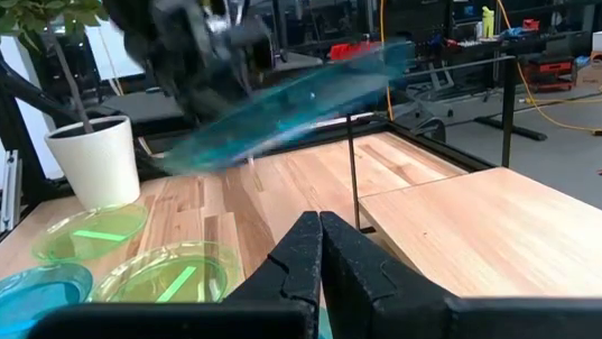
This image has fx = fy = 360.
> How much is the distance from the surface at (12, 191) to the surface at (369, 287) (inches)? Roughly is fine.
30 inches
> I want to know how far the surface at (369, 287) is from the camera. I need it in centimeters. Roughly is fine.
6 centimeters
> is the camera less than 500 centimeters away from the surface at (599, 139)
yep
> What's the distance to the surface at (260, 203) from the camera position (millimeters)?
567 millimeters
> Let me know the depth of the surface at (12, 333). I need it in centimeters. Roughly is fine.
35 centimeters
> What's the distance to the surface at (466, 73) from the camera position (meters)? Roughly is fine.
3.74 meters
